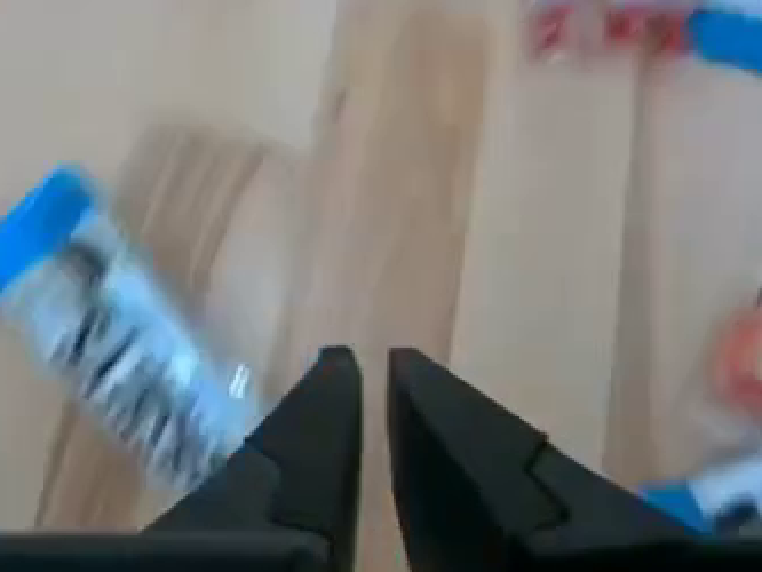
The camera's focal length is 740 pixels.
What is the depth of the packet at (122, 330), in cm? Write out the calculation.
Actual size ≈ 2.8 cm
Endpoints: (67, 378), (166, 293)
Apparent size = sqrt((166 - 67)^2 + (378 - 293)^2) = 130 px
Depth = focal length * actual size / apparent size = 740 * 2.8 / 130 = 15.9 cm
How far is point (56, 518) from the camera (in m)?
0.159
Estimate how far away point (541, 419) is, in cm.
18.3
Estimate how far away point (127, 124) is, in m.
0.178
